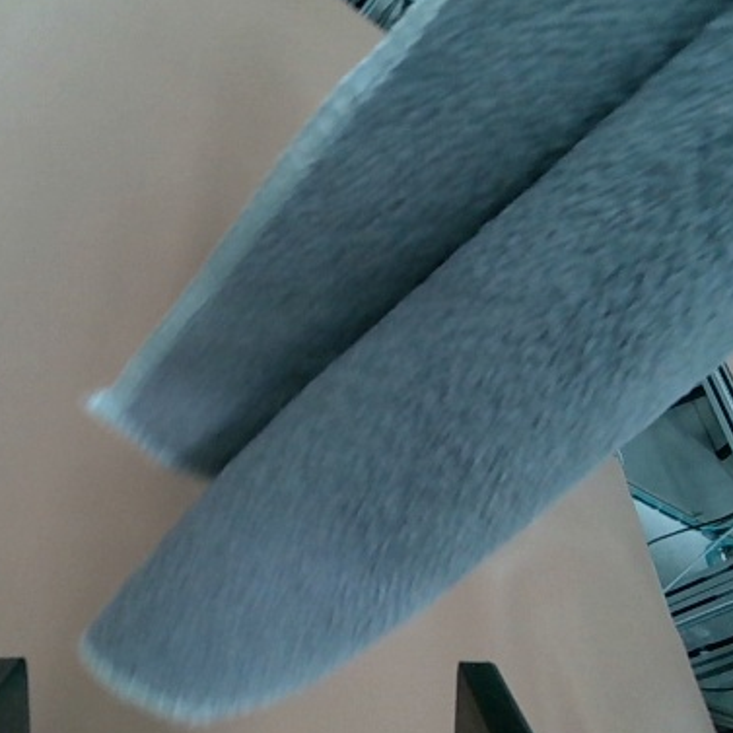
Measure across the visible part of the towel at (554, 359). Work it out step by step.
Real span ≈ 4.7 cm
Opposite edges: (459, 252), (625, 439)
Span in pixels = √((625 − 459)² + (439 − 252)²) = 250 px
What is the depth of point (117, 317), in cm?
59.4
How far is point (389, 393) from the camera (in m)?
0.14
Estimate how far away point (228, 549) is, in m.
0.16
